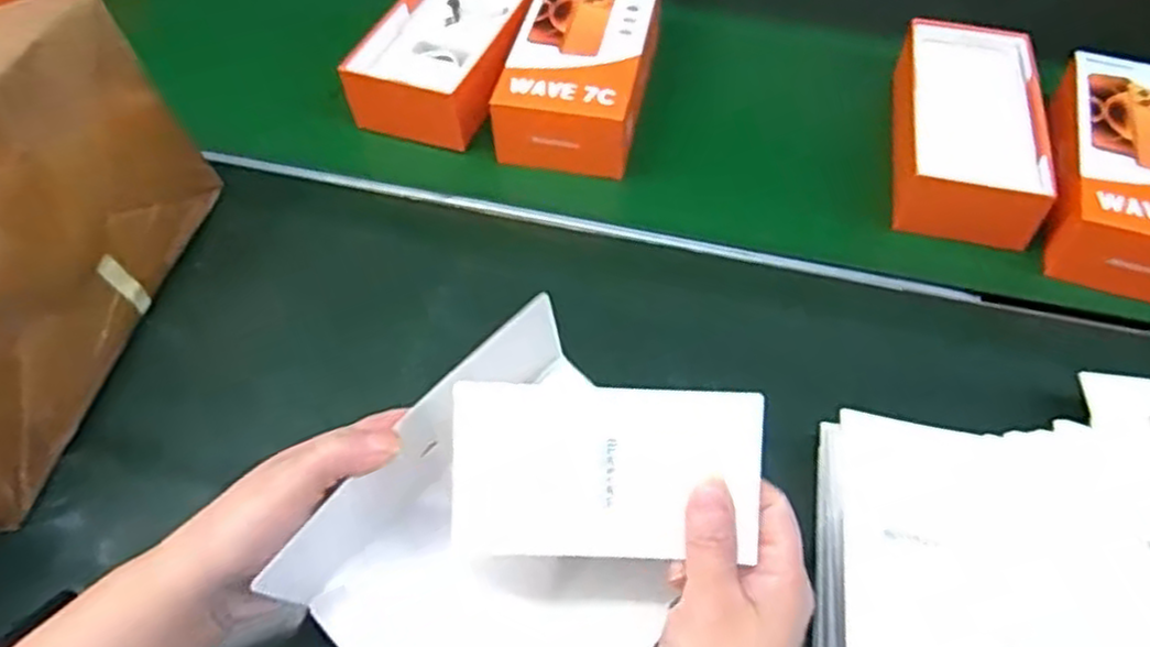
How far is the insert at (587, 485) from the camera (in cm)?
30.6
